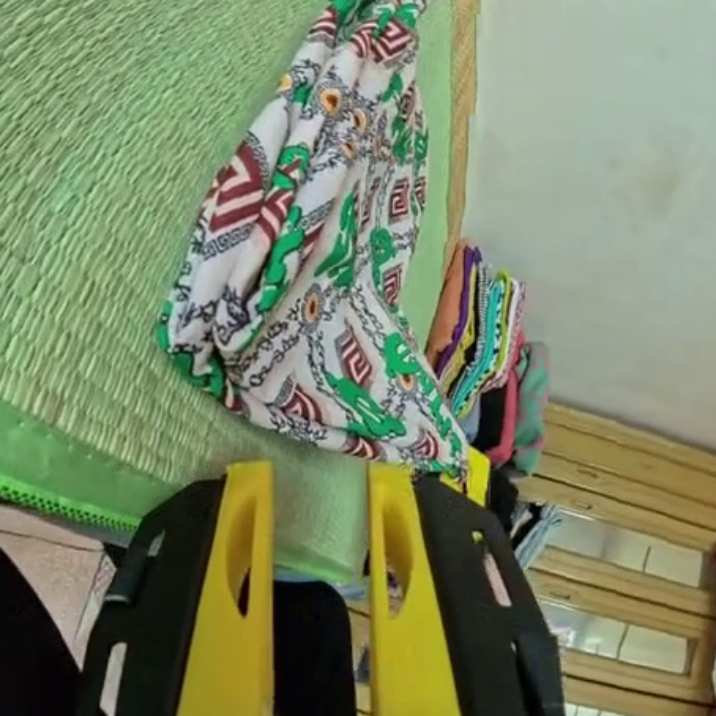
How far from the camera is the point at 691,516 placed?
1606 millimetres

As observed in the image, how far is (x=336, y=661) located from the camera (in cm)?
45.2

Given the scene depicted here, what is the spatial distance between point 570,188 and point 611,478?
126.4 centimetres

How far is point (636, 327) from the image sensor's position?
1.393 metres

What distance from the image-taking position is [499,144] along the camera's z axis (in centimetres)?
106.3

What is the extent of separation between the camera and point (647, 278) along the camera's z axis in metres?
1.204

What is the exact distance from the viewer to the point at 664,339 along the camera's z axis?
137.3cm

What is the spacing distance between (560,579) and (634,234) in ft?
4.343

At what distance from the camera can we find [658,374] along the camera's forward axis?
1.530 metres

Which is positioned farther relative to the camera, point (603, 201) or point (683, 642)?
point (683, 642)

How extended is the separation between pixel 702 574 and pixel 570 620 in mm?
697

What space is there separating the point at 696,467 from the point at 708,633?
0.752 m

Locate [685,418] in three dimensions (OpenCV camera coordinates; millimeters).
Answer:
(1441, 171, 1669)

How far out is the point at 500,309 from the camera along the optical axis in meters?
1.221

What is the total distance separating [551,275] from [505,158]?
439mm

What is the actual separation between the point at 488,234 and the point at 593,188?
0.360 metres

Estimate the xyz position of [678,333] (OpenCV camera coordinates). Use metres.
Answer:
(1.077, -0.148, 1.315)

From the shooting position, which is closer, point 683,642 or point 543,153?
point 543,153

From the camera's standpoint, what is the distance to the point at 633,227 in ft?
3.583

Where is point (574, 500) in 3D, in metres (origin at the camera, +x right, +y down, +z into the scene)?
(0.930, 0.552, 1.697)
